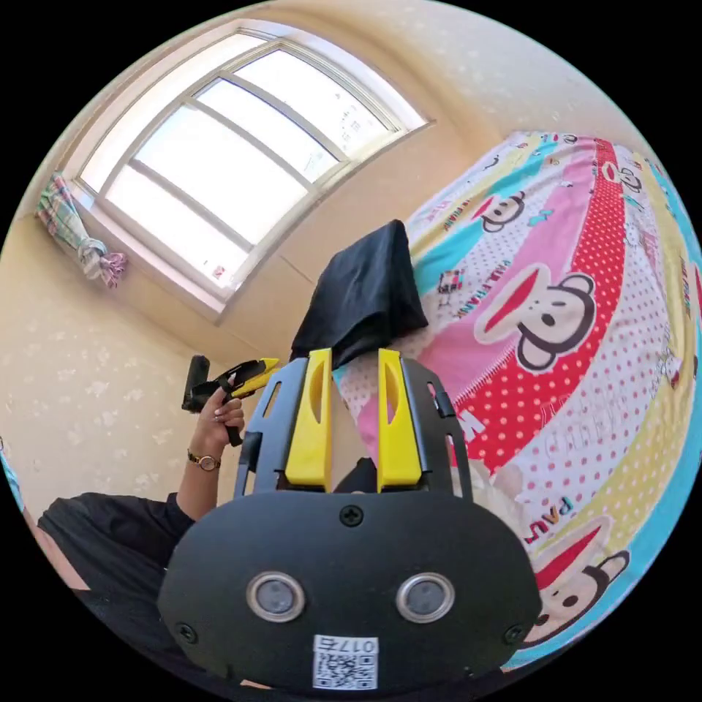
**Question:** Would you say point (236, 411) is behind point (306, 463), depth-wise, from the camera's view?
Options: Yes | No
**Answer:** Yes

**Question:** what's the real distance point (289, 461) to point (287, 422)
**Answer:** 0.016 m

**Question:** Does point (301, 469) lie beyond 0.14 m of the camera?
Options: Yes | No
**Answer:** No

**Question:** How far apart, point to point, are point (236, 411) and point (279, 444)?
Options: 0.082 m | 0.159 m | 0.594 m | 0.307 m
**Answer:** 0.307 m

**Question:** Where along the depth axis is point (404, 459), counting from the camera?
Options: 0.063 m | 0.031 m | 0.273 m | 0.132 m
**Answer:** 0.063 m

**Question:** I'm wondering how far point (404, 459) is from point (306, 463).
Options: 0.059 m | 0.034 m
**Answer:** 0.034 m

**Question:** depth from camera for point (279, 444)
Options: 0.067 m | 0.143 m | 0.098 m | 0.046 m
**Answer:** 0.067 m

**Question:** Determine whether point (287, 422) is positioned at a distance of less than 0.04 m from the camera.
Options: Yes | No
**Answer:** No

